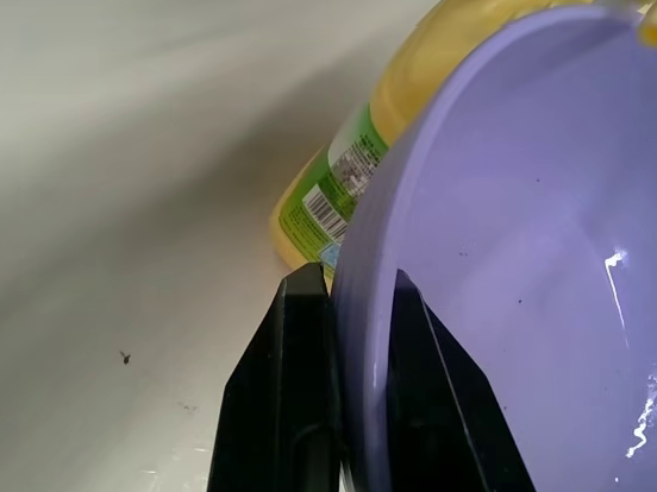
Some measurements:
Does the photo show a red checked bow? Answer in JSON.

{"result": false}

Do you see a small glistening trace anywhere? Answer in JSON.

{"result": true}

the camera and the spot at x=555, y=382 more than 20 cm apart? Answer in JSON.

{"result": false}

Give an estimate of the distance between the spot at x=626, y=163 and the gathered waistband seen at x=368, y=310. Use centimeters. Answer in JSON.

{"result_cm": null}

